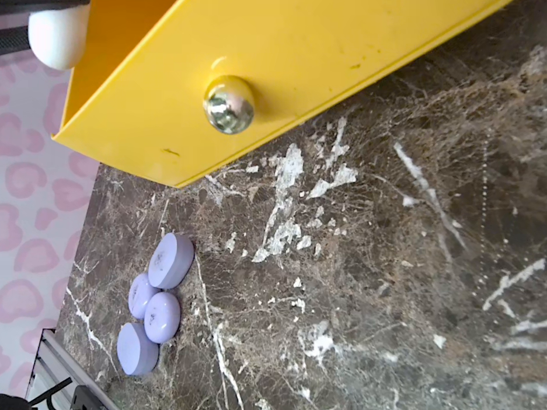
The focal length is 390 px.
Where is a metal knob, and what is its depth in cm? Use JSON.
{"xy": [229, 97], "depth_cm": 16.6}
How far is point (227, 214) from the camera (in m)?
0.393
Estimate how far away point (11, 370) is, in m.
0.668
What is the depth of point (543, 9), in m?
0.226
